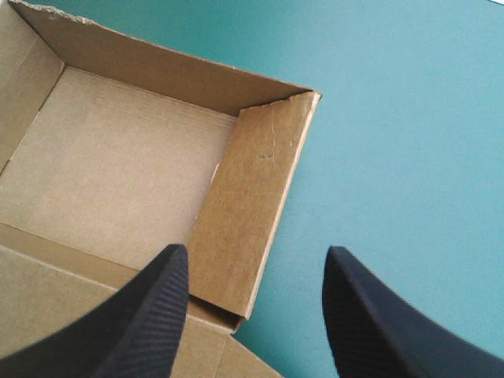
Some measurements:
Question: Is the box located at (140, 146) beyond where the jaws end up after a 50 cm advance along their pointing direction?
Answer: no

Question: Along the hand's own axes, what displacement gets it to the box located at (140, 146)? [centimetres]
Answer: left 11.5 cm, down 4.4 cm, forward 27.9 cm

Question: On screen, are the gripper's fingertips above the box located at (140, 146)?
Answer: no

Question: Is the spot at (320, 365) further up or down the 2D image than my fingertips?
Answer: down

